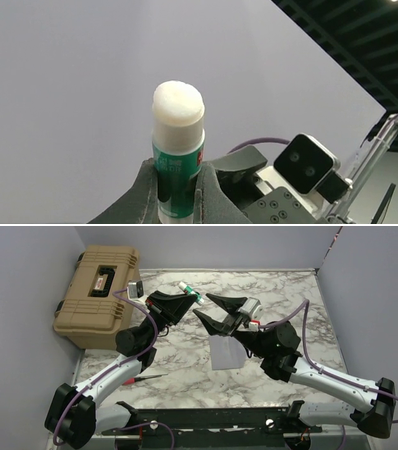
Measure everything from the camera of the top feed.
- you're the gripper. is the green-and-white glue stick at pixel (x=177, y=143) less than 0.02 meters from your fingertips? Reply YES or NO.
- NO
